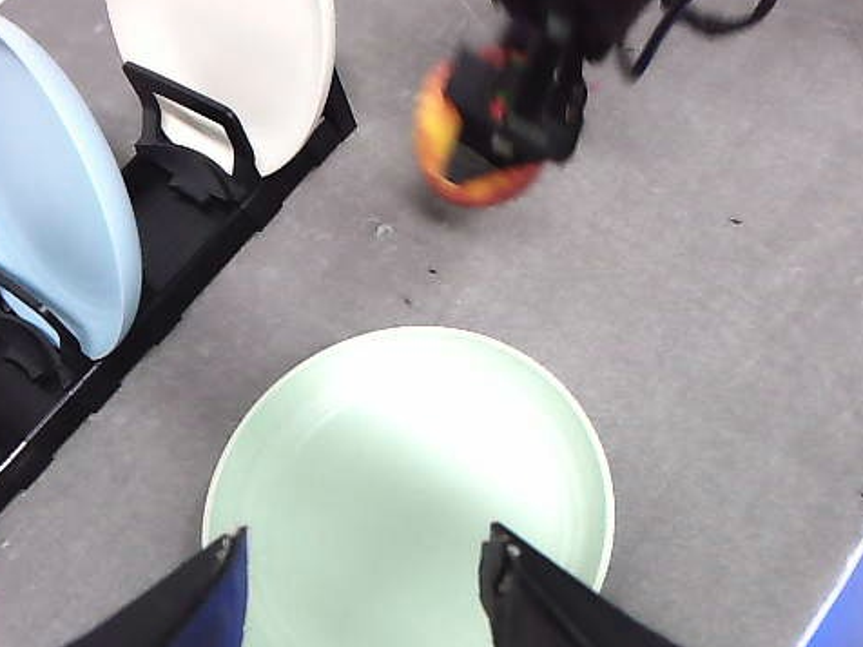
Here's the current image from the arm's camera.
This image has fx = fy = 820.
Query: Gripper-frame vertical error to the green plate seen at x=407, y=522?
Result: It's 13.7 centimeters down.
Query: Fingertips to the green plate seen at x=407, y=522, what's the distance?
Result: The gap is 28.4 centimeters.
